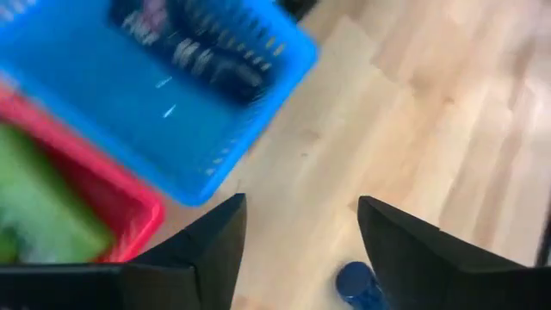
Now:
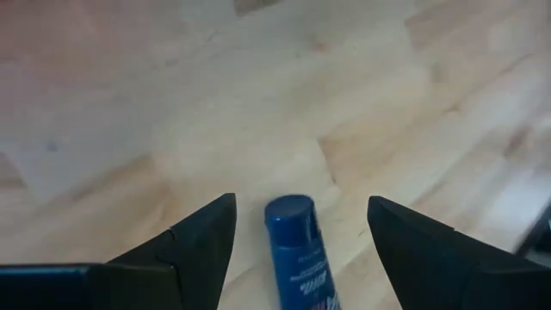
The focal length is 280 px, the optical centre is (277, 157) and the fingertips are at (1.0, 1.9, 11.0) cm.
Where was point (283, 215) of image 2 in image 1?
[353, 294]
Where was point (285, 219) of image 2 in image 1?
[355, 297]
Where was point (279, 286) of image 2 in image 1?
out of view
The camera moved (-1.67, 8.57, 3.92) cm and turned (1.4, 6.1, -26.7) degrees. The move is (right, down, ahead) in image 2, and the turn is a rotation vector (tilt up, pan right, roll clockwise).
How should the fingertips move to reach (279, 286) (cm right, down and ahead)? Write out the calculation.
In image 1: out of view, so can't triangulate
Depth by eye ≈ 16.1 cm
Right of the camera = (x − centre x) × depth / focal length = (279 − 277) × 16.1 / 280 = 0.1 cm
Down from the camera = (y − centre y) × depth / focal length = (286 − 157) × 16.1 / 280 = 7.4 cm
Offset = (right, down, depth) − fingertips = (0.1, 7.4, 16.1) − (1.0, 1.9, 11.0) = (-0.9, 5.5, 5.1) cm
Between the fingers? no
